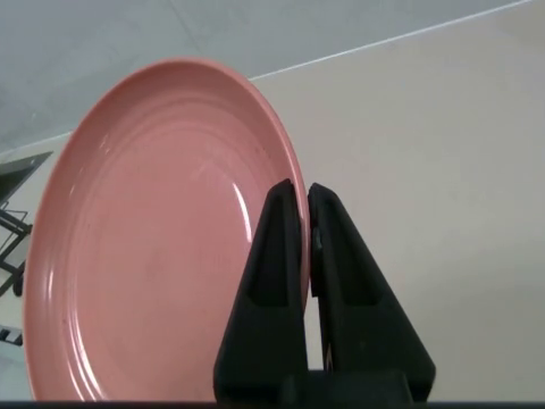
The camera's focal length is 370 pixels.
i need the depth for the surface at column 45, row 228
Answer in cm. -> 18.1 cm
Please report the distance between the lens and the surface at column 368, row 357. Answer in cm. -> 6.8 cm
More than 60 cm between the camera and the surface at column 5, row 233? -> Yes
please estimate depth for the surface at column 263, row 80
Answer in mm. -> 756 mm
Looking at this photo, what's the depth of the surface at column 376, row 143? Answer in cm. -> 46.7 cm
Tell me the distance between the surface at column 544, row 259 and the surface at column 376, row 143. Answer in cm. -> 23.3 cm
